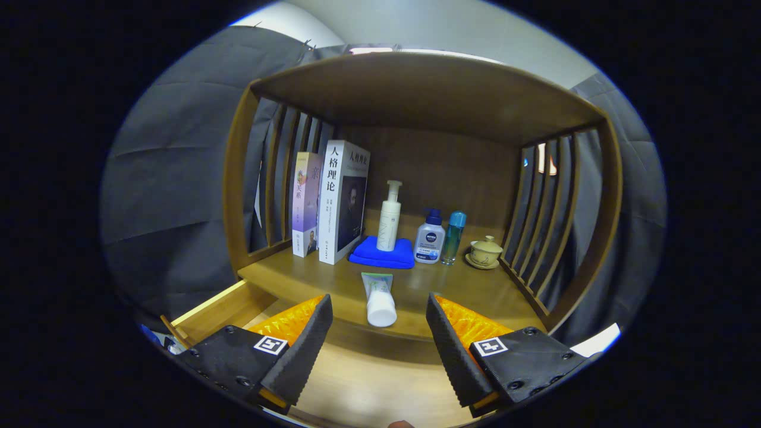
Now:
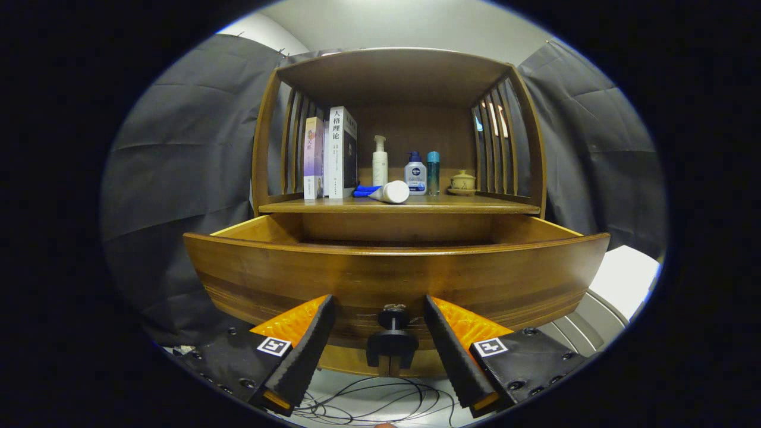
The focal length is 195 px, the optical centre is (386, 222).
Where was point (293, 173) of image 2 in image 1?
[282, 220]
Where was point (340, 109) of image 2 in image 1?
[340, 145]
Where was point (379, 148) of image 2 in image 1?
[391, 197]
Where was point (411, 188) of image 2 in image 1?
[421, 255]
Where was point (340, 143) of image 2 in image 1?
[335, 197]
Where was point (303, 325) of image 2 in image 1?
on the gripper
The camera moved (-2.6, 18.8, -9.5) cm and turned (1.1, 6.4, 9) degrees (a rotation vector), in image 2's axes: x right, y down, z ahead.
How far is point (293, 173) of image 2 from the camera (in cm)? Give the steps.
Match in image 1: (282, 220)
Lens distortion: too large to triangulate
Depth ≈ 45.7 cm
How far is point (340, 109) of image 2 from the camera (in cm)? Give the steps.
Match in image 1: (340, 145)
Lens distortion: too large to triangulate
Depth ≈ 40.4 cm
